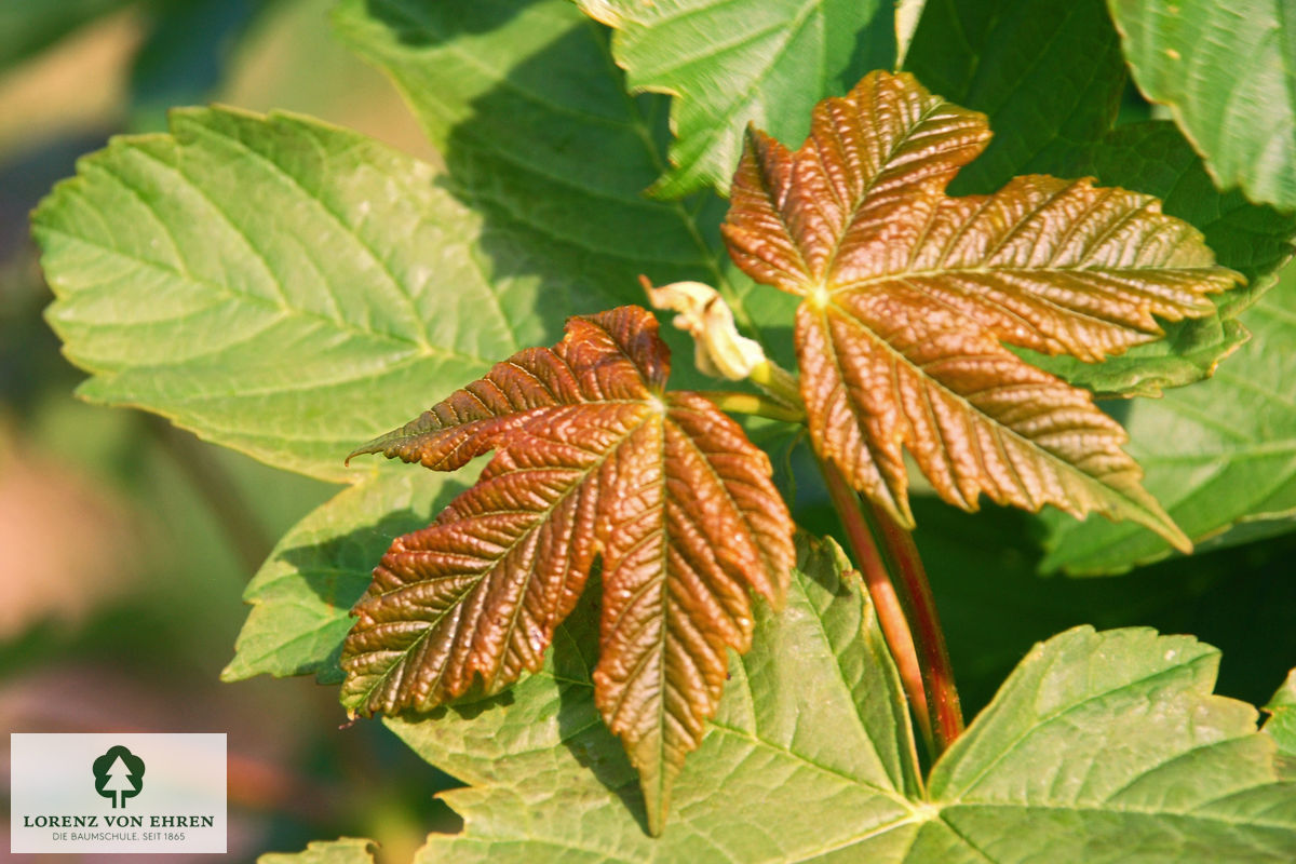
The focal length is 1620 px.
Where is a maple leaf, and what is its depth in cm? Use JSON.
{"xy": [556, 531], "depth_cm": 23.9}
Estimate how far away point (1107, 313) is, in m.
0.24
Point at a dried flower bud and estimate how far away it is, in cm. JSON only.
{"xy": [707, 328], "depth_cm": 23.4}
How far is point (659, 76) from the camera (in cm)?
26.5
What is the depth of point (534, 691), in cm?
25.9
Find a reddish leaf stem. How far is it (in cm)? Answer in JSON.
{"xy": [902, 610], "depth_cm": 26.5}
